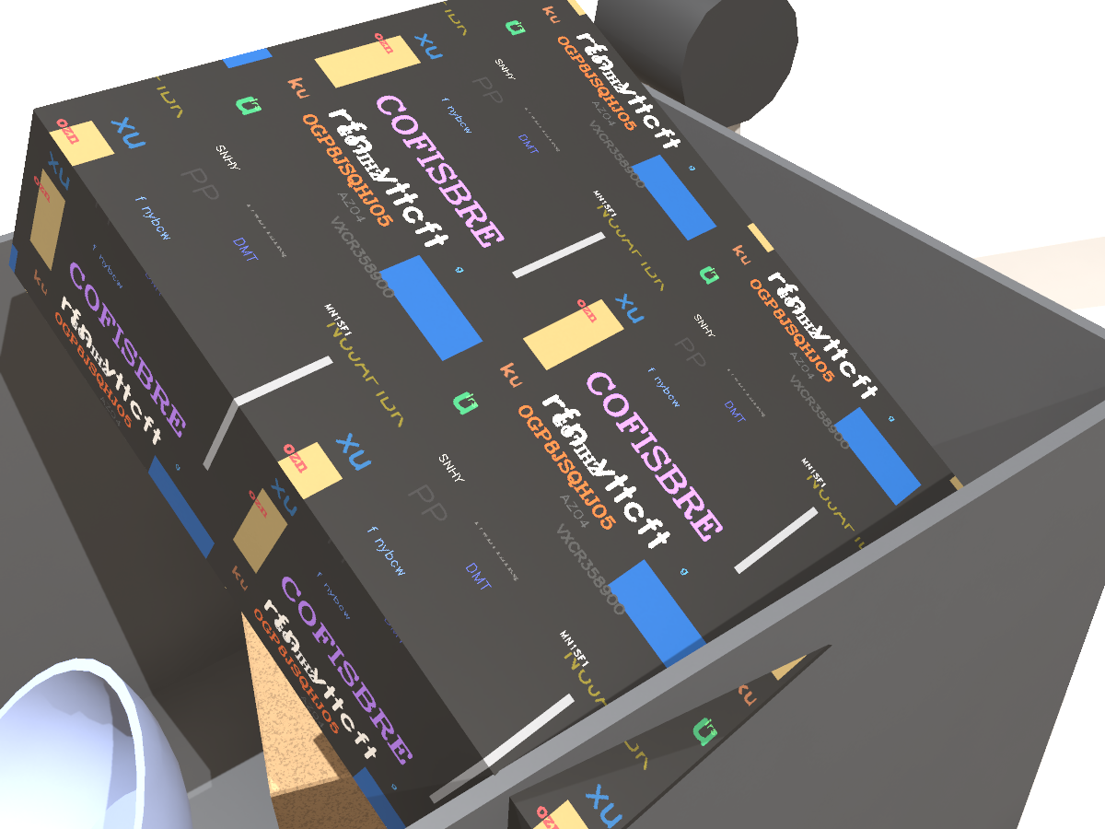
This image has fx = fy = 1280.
The 3D distance between pixel (878,299) and pixel (236,697) comes to 304 millimeters.
The camera sees pixel (990,405) at a depth of 388 millimeters.
The distance from pixel (135,681) to pixel (633,449) is 313 millimeters.
Of the pair pixel (135,681) and pixel (393,823), the one farther out is pixel (135,681).
From the camera's viewpoint, the farther of pixel (236,697) and pixel (878,299) is pixel (236,697).
Looking at pixel (279,39) and pixel (633,449), the camera sits closer to pixel (633,449).
